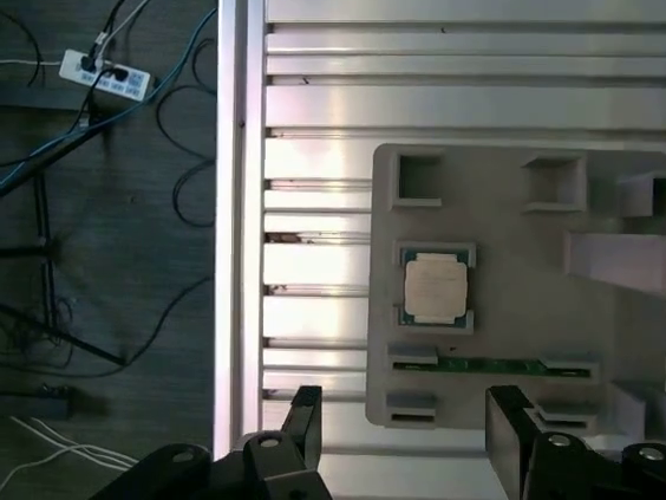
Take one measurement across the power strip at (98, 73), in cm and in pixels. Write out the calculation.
Physical size ≈ 24.0 cm
Opposite edges: (61, 62), (147, 88)
Size in the image = √((147 − 61)² + (88 − 62)²) = 90 px
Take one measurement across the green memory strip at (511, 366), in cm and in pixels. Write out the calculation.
Physical size ≈ 13.2 cm
Opposite edges: (397, 362), (588, 370)
Size in the image = √((588 − 397)² + (370 − 362)²) = 191 px
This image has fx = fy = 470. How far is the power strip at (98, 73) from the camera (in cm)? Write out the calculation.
Distance = focal length × physical size / size in the image = 470 × 24.0 / 90 = 125.3 cm
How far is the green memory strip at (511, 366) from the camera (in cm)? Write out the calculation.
Distance = focal length × physical size / size in the image = 470 × 13.2 / 191 = 32.5 cm
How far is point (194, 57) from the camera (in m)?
1.20
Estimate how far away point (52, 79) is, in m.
1.22
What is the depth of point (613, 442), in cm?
34.4
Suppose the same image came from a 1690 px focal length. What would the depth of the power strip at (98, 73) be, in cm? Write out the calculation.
Distance = focal length × physical size / size in the image = 1690 × 24.0 / 90 = 450.7 cm
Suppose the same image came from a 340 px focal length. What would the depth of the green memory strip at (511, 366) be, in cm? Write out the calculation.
Distance = focal length × physical size / size in the image = 340 × 13.2 / 191 = 23.5 cm
